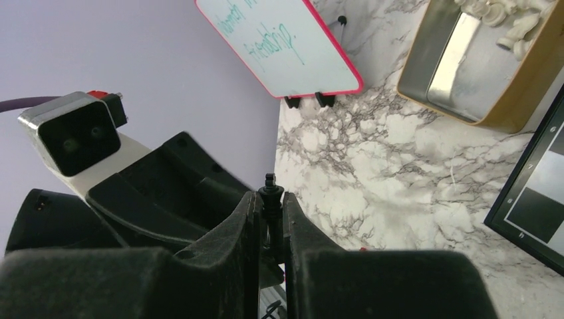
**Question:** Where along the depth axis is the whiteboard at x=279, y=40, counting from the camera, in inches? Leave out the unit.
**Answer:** 19

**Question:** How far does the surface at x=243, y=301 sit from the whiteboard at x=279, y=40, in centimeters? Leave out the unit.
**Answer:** 48

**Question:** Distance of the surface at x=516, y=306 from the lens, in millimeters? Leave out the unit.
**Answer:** 242

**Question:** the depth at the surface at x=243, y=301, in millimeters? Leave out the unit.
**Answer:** 71

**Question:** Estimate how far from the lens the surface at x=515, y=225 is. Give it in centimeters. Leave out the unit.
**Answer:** 23

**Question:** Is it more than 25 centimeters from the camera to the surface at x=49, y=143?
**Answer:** no

